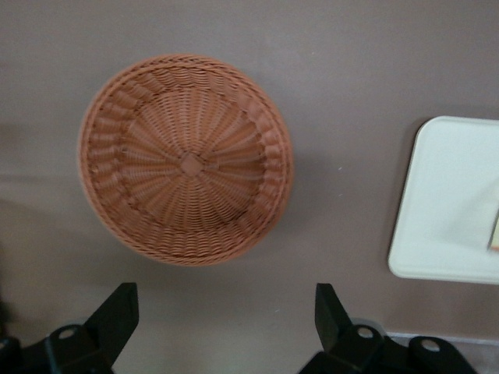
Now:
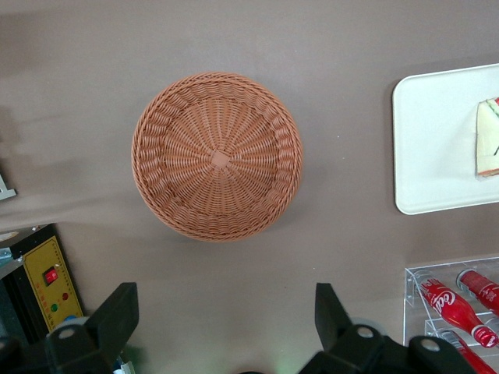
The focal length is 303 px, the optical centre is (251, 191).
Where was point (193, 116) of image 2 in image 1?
[169, 105]
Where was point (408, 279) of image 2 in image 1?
hidden
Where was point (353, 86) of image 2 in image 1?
[372, 112]
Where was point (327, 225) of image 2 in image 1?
[303, 267]
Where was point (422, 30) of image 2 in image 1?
[473, 64]
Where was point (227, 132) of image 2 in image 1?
[206, 135]
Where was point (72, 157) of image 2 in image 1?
[11, 120]
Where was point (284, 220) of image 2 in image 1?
[255, 251]
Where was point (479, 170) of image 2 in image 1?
[493, 243]
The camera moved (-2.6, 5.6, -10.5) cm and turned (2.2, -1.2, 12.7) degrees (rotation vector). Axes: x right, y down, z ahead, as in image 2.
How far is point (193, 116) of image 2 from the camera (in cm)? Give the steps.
In image 1: (169, 105)
Lens distortion: small
Corrected for the turn = (169, 105) rotated by (-2.2, 1.2, -12.7) degrees = (161, 137)
Shift in x = 161 - 193 = -32 px
Pixels from centre = 161 - 251 = -90 px
Depth = (focal length * move right - pixels from centre * move ahead) / shift = (303 * (-2.6) - (-90) * (-10.5)) / (-32) = (-787.8 - 945) / (-32) = -1732.8 / (-32) = 54.1 cm
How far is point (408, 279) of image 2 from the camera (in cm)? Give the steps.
In image 1: hidden, so can't triangulate
Depth: about 64.7 cm
